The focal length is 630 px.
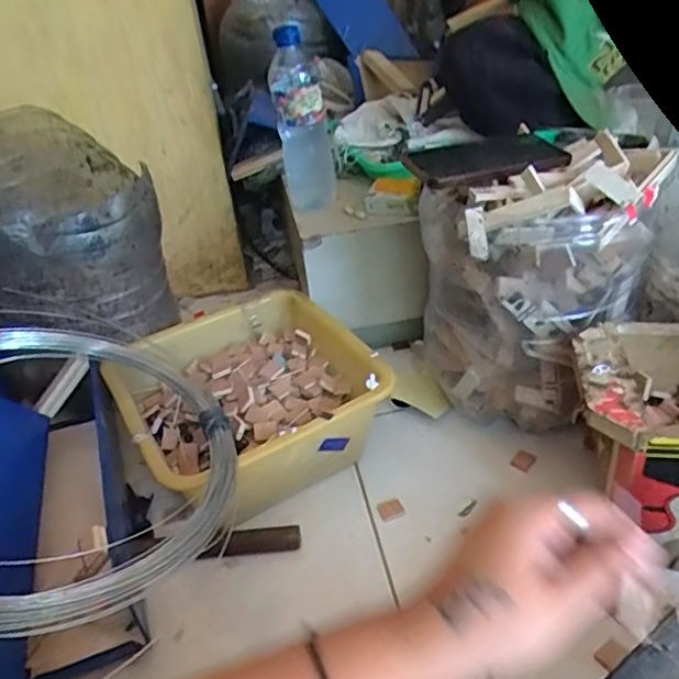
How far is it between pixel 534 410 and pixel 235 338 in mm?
385

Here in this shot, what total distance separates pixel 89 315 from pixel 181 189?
0.32 meters

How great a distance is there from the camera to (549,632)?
0.28 meters

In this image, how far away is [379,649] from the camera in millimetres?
281

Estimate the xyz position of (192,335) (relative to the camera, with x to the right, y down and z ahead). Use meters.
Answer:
(-0.189, -0.005, 0.816)

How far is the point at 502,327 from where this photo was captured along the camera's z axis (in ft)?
2.24

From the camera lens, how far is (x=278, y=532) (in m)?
0.66

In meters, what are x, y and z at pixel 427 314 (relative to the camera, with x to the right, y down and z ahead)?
(0.112, -0.031, 0.803)

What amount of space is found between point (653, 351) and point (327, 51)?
98.6cm

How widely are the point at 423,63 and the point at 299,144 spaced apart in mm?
633

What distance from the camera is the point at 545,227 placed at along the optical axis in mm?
627

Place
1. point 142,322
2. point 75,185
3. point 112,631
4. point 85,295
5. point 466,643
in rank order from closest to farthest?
point 466,643 → point 112,631 → point 85,295 → point 142,322 → point 75,185

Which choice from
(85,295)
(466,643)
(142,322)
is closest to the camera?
(466,643)

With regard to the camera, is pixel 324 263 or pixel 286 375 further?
pixel 324 263

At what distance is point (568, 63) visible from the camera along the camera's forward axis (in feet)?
2.89

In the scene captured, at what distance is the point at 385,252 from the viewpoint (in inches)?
33.10

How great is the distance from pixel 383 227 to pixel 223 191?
0.34 metres

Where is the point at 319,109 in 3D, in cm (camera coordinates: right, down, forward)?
(-2.6, -29.6, 81.4)

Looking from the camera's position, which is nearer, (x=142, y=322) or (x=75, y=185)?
(x=142, y=322)

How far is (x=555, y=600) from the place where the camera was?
0.28m

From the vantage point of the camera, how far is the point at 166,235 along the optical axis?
3.262 feet

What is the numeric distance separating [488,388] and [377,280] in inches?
9.42

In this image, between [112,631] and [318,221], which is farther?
[318,221]
